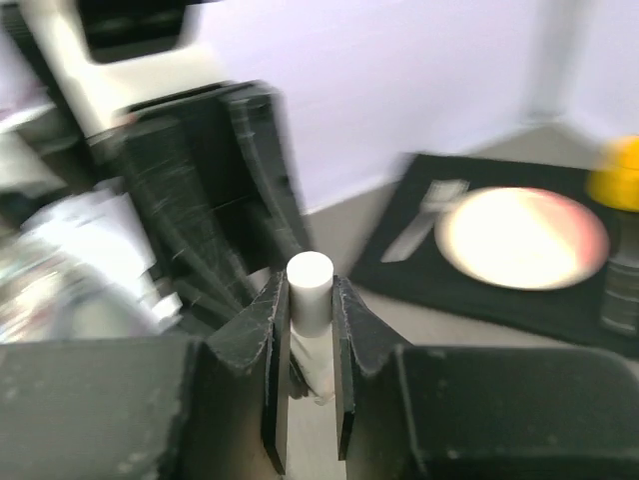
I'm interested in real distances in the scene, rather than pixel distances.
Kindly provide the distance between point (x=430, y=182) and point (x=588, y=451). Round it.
74 centimeters

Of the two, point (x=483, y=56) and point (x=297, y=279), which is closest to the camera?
Point (x=297, y=279)

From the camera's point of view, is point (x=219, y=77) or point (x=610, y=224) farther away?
Point (x=610, y=224)

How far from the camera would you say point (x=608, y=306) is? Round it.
49 centimeters

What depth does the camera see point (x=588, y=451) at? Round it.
3 centimeters

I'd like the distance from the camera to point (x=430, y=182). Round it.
73 centimeters

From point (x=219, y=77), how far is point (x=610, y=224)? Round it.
63 centimeters

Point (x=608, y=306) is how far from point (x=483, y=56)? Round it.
50 centimeters

